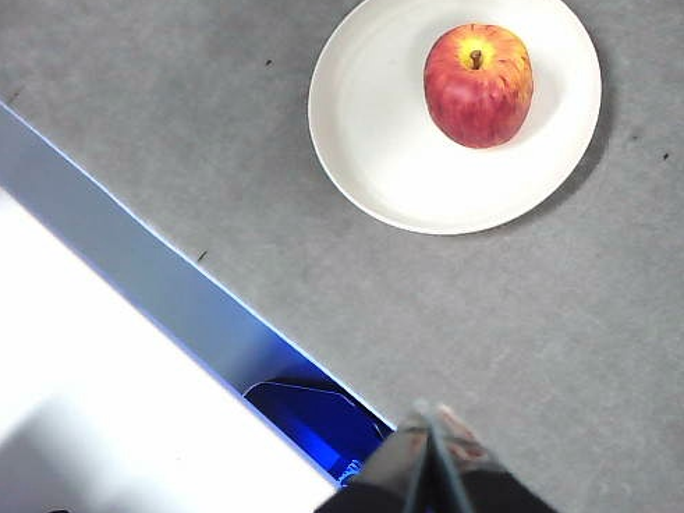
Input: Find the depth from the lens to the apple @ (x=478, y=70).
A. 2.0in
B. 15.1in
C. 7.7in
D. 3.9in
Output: B
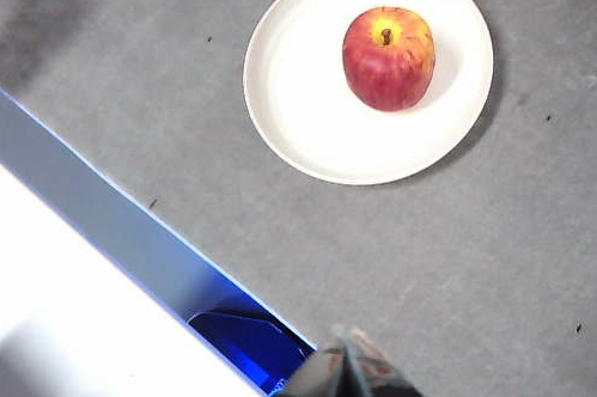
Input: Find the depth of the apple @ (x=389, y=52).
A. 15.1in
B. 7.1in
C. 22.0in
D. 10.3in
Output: A
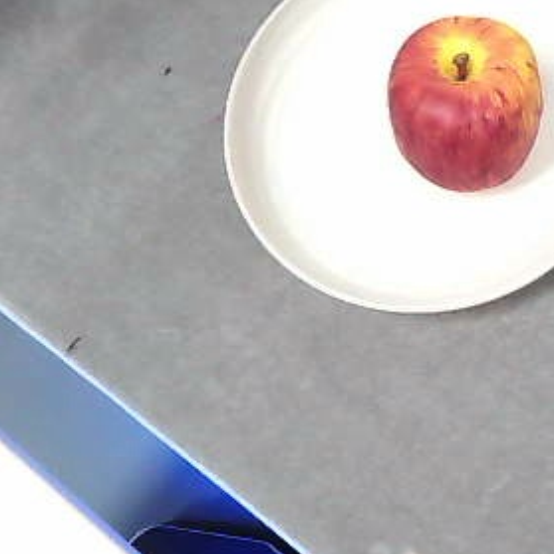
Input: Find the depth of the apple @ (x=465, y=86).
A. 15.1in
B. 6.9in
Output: A
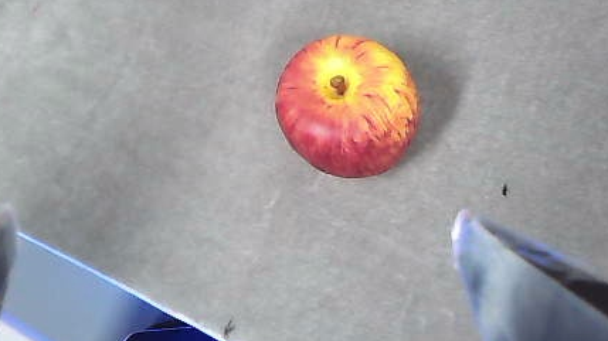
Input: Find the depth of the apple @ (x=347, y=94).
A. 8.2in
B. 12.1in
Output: B
